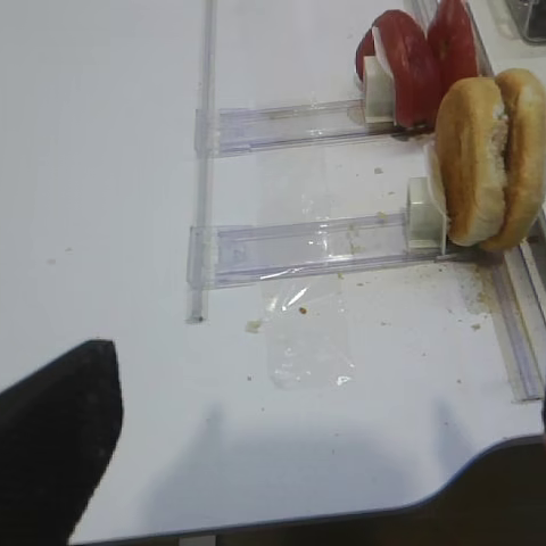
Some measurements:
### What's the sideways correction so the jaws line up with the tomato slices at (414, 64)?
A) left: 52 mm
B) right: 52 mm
B

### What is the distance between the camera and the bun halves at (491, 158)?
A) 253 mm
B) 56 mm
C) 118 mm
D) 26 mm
A

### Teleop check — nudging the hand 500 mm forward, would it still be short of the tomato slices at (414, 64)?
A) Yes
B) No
B

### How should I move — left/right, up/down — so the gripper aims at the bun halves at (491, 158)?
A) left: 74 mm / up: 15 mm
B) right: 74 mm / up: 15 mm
B

